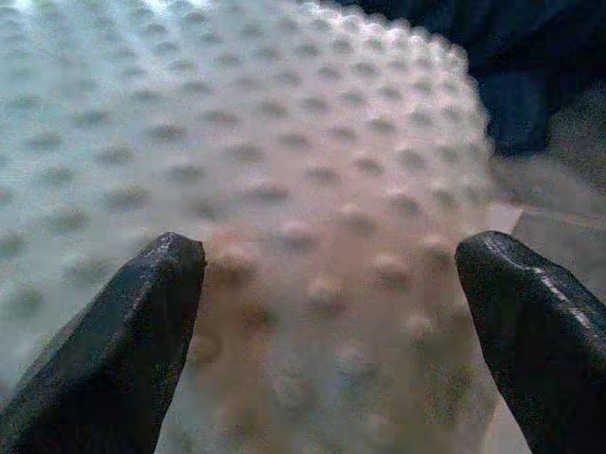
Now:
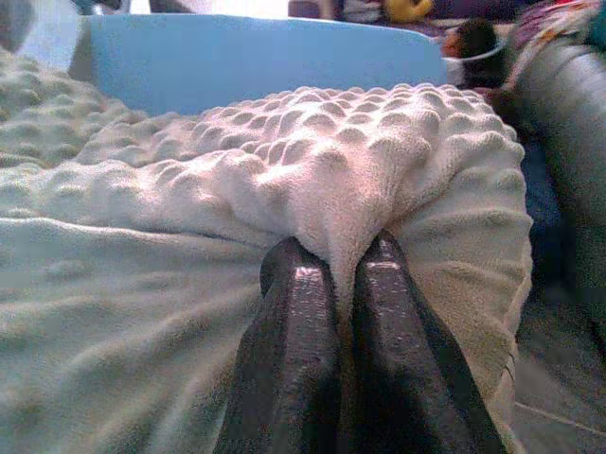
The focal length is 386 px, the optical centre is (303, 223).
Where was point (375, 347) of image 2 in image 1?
on the gripper
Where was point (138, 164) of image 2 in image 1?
out of view
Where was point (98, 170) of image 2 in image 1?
out of view
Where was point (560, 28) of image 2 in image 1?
out of view
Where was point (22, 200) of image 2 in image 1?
out of view
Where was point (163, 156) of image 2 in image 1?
out of view
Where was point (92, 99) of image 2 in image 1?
out of view
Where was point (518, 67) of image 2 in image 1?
out of view
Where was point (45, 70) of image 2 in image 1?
out of view
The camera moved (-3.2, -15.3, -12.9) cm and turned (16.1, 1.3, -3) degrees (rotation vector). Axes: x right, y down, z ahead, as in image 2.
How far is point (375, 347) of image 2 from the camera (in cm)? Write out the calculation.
Match in image 1: it moves with the camera, so can't triangulate
Depth by eye ≈ 6.1 cm
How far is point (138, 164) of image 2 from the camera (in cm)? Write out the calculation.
Match in image 1: out of view, so can't triangulate
Depth by eye ≈ 17.0 cm
